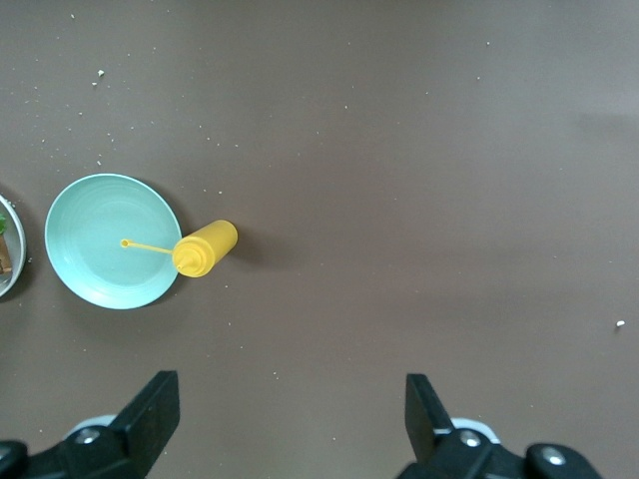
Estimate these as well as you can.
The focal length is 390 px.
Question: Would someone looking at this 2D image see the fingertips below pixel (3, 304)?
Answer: yes

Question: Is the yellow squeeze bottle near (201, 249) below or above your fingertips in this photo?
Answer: above

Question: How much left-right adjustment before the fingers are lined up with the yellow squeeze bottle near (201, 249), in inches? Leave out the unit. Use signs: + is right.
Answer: -4.8

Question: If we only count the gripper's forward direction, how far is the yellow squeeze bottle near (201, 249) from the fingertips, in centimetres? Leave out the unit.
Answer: 27.0

